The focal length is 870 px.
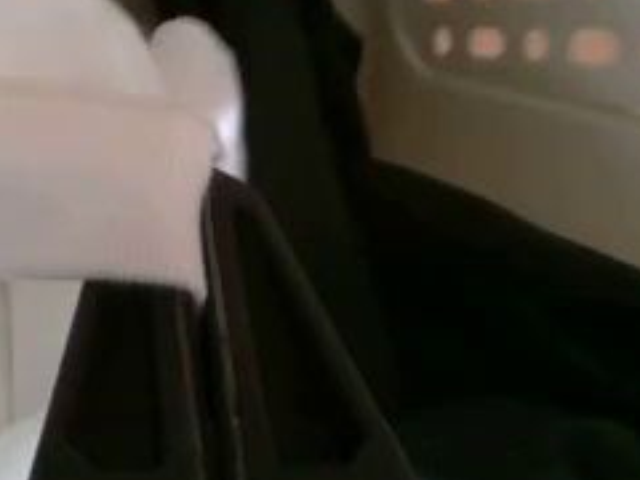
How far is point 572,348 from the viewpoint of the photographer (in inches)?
10.97

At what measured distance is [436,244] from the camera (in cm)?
31.5

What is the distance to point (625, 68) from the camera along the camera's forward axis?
1.417 ft

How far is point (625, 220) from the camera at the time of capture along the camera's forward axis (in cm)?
41.0

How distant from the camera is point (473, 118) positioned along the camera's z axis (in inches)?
19.28

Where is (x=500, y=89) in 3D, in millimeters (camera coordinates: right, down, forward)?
(89, -78, 485)

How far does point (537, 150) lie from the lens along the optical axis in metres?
0.454

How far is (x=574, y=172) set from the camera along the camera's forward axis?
436mm

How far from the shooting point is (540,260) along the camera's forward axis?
304mm

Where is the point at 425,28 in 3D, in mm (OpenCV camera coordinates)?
(57, -121, 524)

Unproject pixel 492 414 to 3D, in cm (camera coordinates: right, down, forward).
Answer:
(4.4, 4.7, 24.9)

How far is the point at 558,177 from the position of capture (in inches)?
17.34
